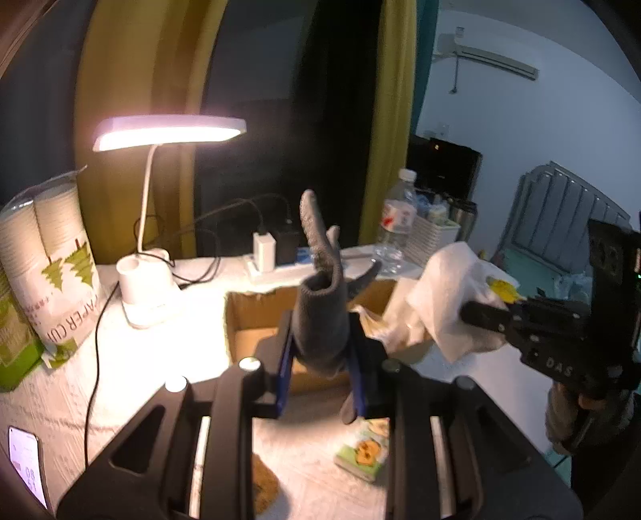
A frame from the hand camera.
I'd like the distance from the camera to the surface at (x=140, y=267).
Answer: Approximately 29.0 centimeters.
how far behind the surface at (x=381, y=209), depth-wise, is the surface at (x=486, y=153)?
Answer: Approximately 47.7 centimeters.
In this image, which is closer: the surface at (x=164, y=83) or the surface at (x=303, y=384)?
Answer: The surface at (x=303, y=384).
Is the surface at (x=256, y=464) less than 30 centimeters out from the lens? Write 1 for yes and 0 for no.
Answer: 1
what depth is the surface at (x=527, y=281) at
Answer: Approximately 121.4 centimeters.
